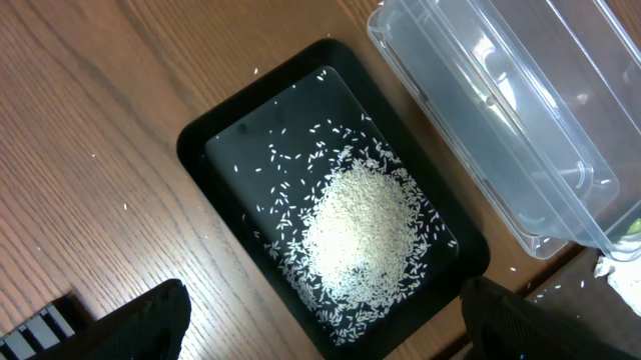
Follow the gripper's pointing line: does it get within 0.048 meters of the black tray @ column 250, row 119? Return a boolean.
false
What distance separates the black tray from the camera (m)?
About 0.327 meters from the camera.
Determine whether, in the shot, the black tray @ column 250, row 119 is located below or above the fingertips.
In the shot, the black tray @ column 250, row 119 is above the fingertips.
